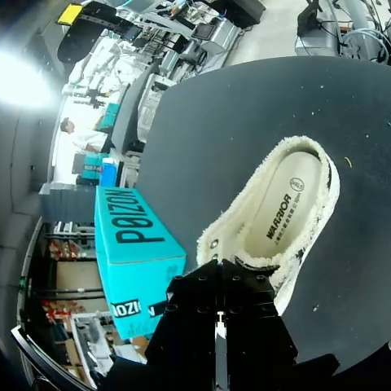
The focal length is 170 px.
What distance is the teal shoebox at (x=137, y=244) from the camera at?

311 millimeters

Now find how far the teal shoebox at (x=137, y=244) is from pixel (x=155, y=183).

210 millimeters

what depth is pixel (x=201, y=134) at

324 millimeters

